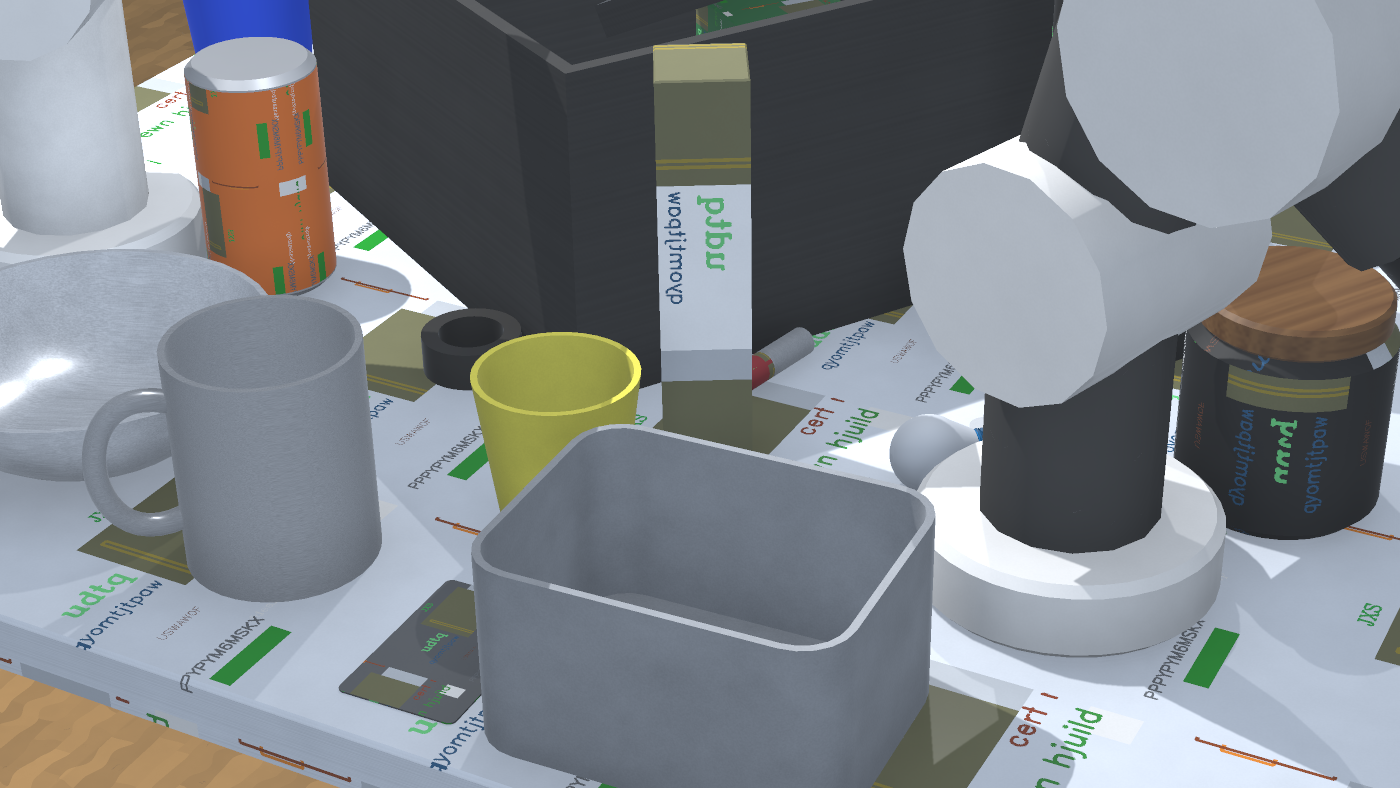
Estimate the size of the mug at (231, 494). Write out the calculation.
Actual span ≈ 12.6 cm
Edges: (213, 305), (241, 599)
Span in the image = √((241 − 213)² + (599 − 305)²) = 295 px
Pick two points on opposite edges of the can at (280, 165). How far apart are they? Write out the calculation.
Actual span ≈ 6.5 cm
Edges: (197, 173), (326, 161)
Span in the image = √((326 − 197)² + (173 − 161)²) = 130 px
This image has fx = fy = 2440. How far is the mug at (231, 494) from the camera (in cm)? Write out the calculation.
Depth = focal length × actual span ÷ span in the image = 2440 × 12.6 ÷ 295 = 104.2 cm
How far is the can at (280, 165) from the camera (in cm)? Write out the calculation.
Depth = focal length × actual span ÷ span in the image = 2440 × 6.5 ÷ 130 = 122.0 cm
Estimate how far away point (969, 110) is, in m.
1.210
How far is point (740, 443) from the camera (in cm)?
109.7
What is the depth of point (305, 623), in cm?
101.0
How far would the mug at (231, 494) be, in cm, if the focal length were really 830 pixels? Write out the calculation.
Depth = focal length × actual span ÷ span in the image = 830 × 12.6 ÷ 295 = 35.5 cm
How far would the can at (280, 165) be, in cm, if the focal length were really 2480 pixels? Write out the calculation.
Depth = focal length × actual span ÷ span in the image = 2480 × 6.5 ÷ 130 = 124.0 cm
